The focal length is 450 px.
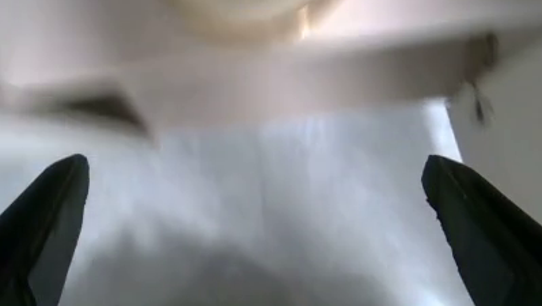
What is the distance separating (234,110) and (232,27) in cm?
31.1

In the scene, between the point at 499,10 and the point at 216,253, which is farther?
the point at 216,253

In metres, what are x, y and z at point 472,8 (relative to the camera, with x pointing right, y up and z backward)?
(0.120, 0.086, -0.285)

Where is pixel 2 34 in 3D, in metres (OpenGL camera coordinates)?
(-0.216, 0.096, -0.343)

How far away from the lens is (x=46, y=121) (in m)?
0.384

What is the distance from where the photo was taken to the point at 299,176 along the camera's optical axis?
0.715m

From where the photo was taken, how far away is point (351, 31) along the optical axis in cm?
29.8

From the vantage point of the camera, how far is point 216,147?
739 millimetres

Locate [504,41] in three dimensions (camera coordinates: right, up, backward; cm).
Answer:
(17.9, 8.6, -36.7)

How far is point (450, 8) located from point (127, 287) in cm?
66.6

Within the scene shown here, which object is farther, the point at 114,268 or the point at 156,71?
the point at 114,268

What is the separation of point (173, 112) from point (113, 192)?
23.4cm

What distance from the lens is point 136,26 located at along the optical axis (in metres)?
0.326

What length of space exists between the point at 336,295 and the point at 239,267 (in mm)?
158

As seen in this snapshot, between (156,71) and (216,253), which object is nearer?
(156,71)

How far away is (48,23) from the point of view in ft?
1.105

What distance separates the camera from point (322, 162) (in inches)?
28.01

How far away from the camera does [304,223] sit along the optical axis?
0.707 metres

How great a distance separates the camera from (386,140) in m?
0.699

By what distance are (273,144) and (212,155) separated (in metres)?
0.104

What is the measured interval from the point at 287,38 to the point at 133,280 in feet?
1.923
